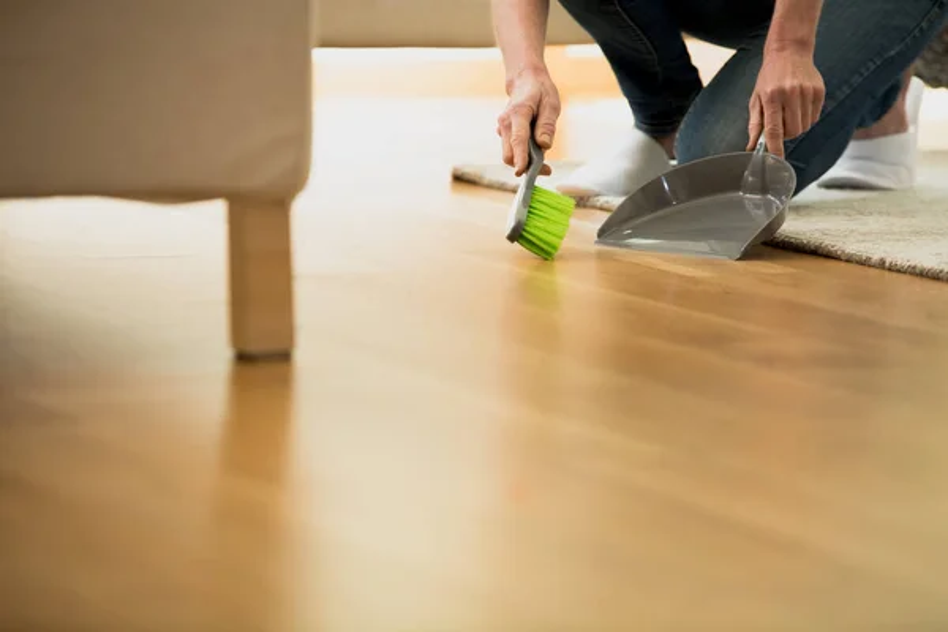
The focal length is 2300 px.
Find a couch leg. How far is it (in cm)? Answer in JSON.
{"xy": [261, 280], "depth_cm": 206.4}
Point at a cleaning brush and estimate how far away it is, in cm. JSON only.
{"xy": [539, 212], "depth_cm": 256.7}
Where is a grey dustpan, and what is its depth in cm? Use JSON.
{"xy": [705, 209], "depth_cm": 265.9}
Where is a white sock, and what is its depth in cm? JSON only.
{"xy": [618, 169], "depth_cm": 299.4}
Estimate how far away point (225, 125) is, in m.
2.01
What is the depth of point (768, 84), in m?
2.53
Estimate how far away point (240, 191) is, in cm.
203.3
